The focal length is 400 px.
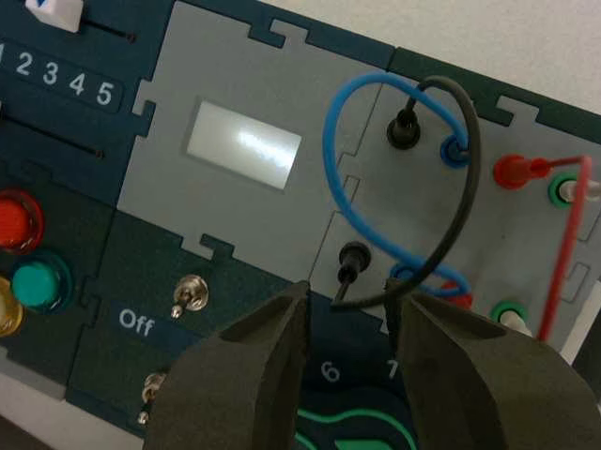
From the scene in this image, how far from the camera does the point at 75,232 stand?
201 millimetres

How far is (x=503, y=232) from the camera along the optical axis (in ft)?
0.515

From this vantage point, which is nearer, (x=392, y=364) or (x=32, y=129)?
(x=392, y=364)

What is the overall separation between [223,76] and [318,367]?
137mm

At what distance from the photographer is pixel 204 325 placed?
192 mm

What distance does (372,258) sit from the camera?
0.170m

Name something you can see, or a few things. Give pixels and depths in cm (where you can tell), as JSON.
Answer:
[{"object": "black wire", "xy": [468, 201]}, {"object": "red lead", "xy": [569, 244], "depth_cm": 15.0}, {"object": "blue lead", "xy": [334, 179], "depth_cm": 16.8}]

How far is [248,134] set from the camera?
177mm

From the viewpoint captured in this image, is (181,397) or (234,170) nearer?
(181,397)

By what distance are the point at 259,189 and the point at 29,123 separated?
4.71 inches

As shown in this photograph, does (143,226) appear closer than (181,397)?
No

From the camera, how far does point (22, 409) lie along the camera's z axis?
33.4 cm

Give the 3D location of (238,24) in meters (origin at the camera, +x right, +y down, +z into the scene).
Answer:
(-0.026, -0.086, 0.173)

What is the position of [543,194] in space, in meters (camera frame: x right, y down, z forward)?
(0.096, -0.012, 0.152)

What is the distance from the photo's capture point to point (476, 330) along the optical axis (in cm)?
9.0

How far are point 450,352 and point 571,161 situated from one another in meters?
0.109

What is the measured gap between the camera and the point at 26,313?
21.3 cm
